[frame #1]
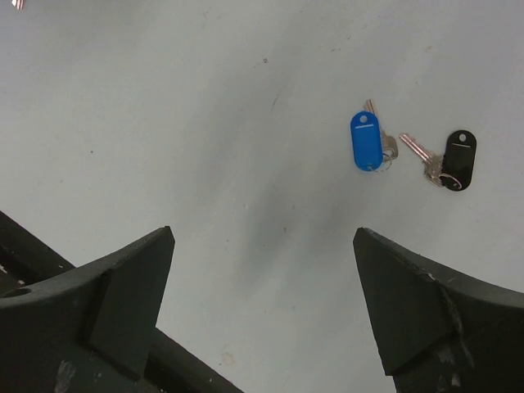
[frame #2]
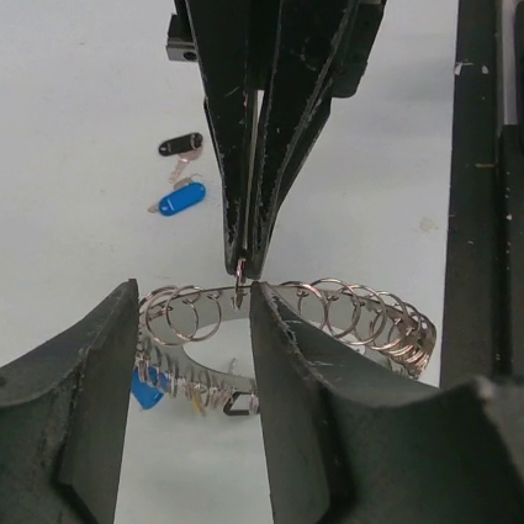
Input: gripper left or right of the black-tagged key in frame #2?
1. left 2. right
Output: 2
